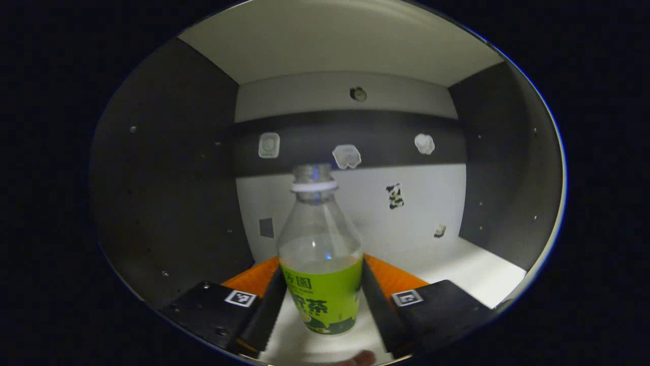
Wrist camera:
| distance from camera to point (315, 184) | 10.8 centimetres |
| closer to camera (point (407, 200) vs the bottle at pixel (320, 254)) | The bottle at pixel (320, 254) |
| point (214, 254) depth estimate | 17.0 centimetres |
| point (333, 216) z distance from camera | 11.1 centimetres |
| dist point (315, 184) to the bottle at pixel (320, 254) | 5.3 centimetres |
